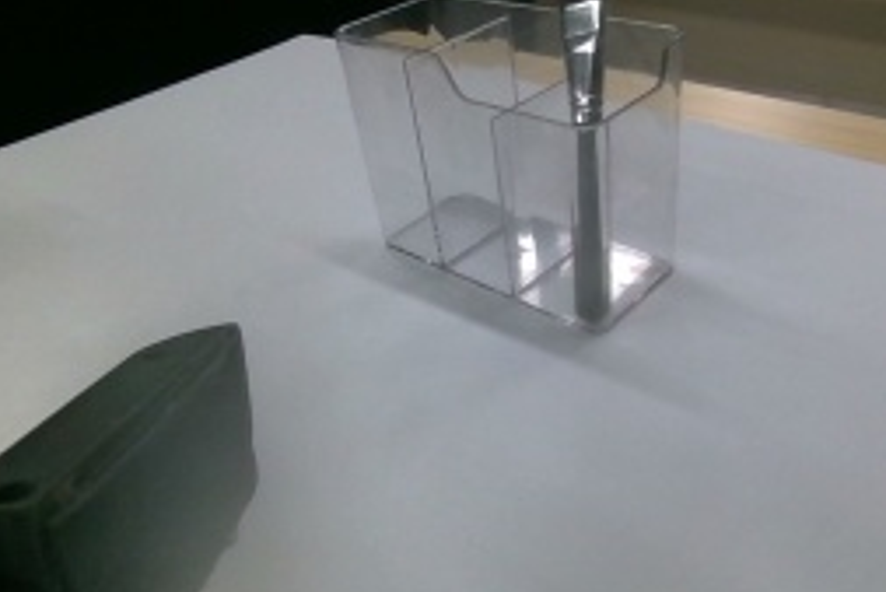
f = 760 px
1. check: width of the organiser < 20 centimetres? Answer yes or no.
yes
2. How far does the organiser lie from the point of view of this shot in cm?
27.4
